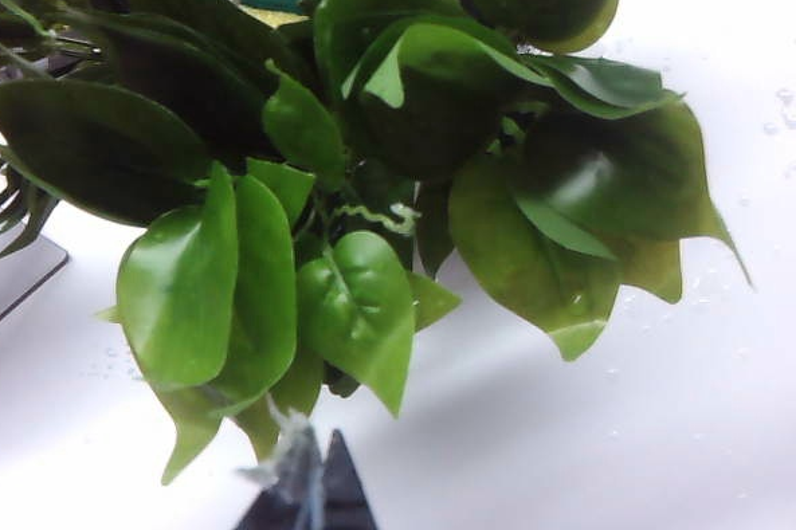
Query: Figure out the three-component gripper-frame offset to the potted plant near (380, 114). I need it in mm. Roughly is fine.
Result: 9 millimeters right; 23 millimeters up; 88 millimeters forward
